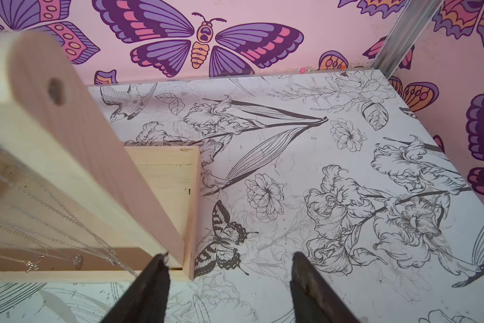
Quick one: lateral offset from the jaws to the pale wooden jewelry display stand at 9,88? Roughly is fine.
0.06 meters left
